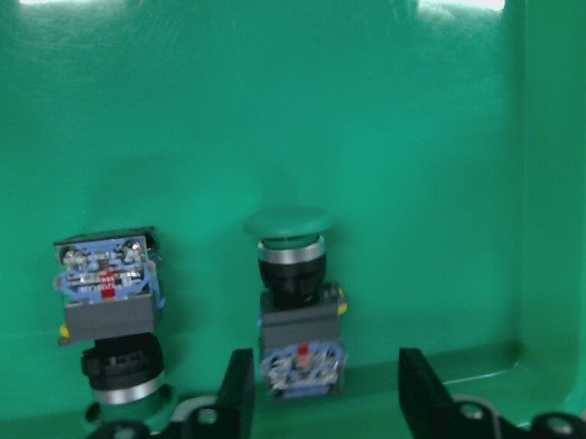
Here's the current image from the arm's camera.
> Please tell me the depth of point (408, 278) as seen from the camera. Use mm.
214 millimetres
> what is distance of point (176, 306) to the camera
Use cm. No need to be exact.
20 centimetres
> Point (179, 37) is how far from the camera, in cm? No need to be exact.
18 centimetres
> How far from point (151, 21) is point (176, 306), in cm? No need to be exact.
13 centimetres
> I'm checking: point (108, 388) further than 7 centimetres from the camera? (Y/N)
Y
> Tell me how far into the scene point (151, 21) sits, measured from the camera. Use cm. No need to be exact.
18 centimetres
